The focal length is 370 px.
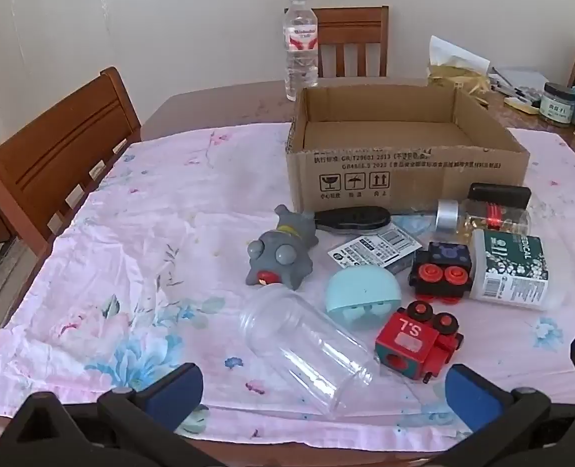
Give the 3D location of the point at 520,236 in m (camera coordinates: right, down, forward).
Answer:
(0.200, -0.002, 0.277)

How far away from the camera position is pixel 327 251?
0.34m

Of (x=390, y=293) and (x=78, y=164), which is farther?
(x=78, y=164)

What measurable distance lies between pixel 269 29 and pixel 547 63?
4.044 ft

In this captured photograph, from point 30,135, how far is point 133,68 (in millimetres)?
1093

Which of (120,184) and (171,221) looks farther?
(120,184)

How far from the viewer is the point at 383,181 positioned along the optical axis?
1.165 ft

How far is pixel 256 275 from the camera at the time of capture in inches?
12.29

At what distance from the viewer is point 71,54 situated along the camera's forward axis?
1.33m

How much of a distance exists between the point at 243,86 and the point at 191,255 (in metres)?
0.59

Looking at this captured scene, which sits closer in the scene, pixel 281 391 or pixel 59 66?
pixel 281 391

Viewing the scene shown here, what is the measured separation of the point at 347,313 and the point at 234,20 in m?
1.39

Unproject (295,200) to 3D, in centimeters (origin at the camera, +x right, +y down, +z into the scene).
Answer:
(0.7, -3.3, 37.4)

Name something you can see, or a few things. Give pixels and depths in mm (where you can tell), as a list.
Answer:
- clear plastic jar (308,348)
- red toy train (416,345): 226 mm

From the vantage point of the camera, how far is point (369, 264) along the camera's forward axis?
0.32 meters

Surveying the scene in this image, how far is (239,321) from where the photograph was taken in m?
0.29

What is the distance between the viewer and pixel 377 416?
0.698 feet

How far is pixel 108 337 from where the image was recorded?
0.29 m
